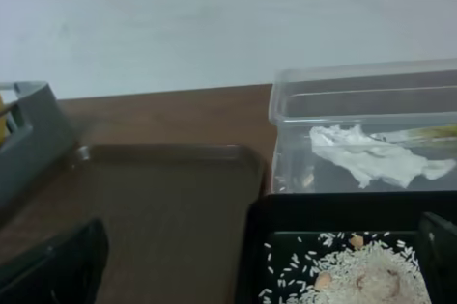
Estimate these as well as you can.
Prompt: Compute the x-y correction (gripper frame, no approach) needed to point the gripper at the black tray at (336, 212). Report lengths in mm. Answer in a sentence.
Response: It's 74 millimetres to the right and 119 millimetres down.

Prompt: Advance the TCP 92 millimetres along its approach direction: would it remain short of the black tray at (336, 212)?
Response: yes

